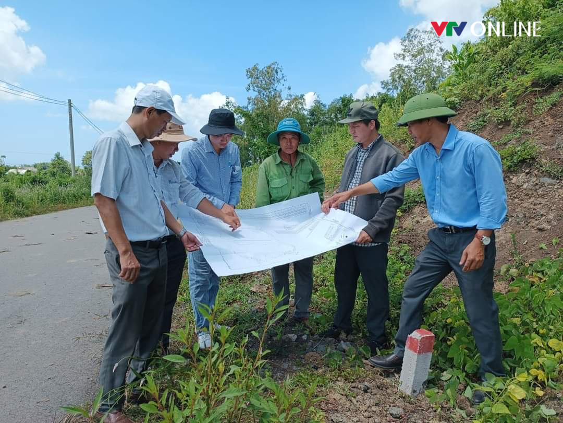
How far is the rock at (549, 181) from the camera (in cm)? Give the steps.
Edges: (538, 179), (557, 183)
Actual size ≈ 25.1 cm
Size in pixels = √((557 − 538)² + (183 − 179)²) = 19 px
Focal length ≈ 410 px
Depth = focal length × actual size ÷ size in pixels = 410 × 25.1 ÷ 19 = 541.6 cm
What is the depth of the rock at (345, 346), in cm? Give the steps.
Edges: (336, 347), (352, 347)
Actual size ≈ 14.1 cm
Size in pixels = 352 − 336 = 16 px
Depth = focal length × actual size ÷ size in pixels = 410 × 14.1 ÷ 16 = 361.3 cm
